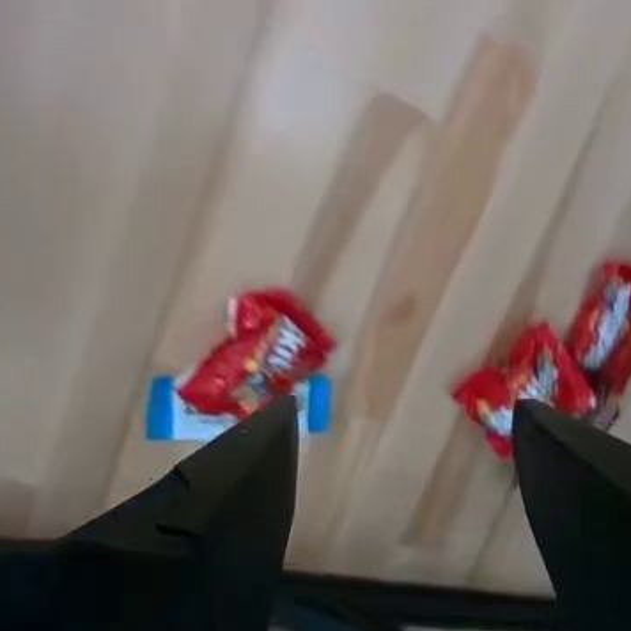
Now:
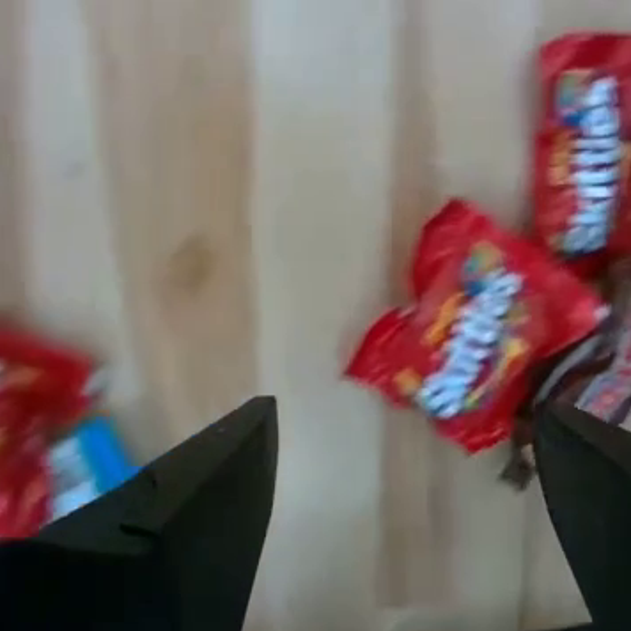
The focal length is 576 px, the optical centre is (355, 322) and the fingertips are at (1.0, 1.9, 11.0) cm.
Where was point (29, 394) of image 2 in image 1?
[305, 351]
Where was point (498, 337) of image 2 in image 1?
[543, 398]
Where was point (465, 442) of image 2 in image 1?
[498, 451]
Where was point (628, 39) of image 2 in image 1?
out of view
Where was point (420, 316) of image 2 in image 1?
[511, 374]
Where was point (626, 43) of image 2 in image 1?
out of view
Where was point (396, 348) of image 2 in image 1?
[489, 387]
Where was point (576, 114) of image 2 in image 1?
[610, 299]
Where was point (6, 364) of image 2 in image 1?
[302, 331]
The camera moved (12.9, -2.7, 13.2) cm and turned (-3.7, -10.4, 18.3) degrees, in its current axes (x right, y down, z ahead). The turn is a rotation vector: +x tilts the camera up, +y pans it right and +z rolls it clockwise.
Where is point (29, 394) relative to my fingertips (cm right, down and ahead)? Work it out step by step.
Match in image 1: (305, 351)
Lens distortion: small
Without the rotation = (305, 351) rotated by (3.7, 10.4, -18.3) degrees = (414, 312)
Shift in x = 414 - 29 = 385 px
Pixels from centre = 414 - 355 = 59 px
Depth = (focal length * move right - pixels from centre * move ahead) / shift = (576 * 12.9 - 59 * 13.2) / 385 = (7430.4 - 778.8) / 385 = 6651.6 / 385 = 17.3 cm
Right of the camera = (x - centre x) * depth / focal length = (29 - 355) * 17.3 / 576 = -9.8 cm
Down from the camera = (y - centre y) * depth / focal length = (394 - 322) * 17.3 / 576 = 2.2 cm
Offset = (right, down, depth) - fingertips = (-9.8, 2.2, 17.3) - (1.0, 1.9, 11.0) = (-10.8, 0.3, 6.3) cm
Would the fingertips close on that exact spot? no
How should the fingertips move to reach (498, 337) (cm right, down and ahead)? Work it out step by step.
Match in image 1: (543, 398)
Lens distortion: small
Without the rotation = (543, 398) rotated by (3.7, 10.4, -18.3) degrees = (675, 280)
Shift in x = 675 - 498 = 177 px
Pixels from centre = 675 - 355 = 320 px
Depth = (focal length * move right - pixels from centre * move ahead) / shift = (576 * 12.9 - 320 * 13.2) / 177 = (7430.4 - 4224) / 177 = 3206.4 / 177 = 18.1 cm
Right of the camera = (x - centre x) * depth / focal length = (498 - 355) * 18.1 / 576 = 4.5 cm
Down from the camera = (y - centre y) * depth / focal length = (337 - 322) * 18.1 / 576 = 0.5 cm
Offset = (right, down, depth) - fingertips = (4.5, 0.5, 18.1) - (1.0, 1.9, 11.0) = (3.5, -1.4, 7.1) cm
Would the fingertips close on that exact spot? no
